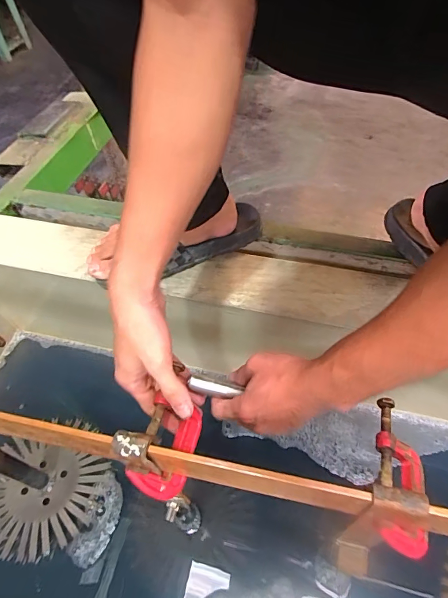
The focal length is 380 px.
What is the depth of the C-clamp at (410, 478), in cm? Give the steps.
Edge pixels: (391, 398), (404, 556)
Actual size ≈ 14.7 cm
Size in the image = √((404 - 391)² + (556 - 398)²) = 159 px
Depth = focal length · actual size / size in the image = 380 · 14.7 / 159 = 35.1 cm
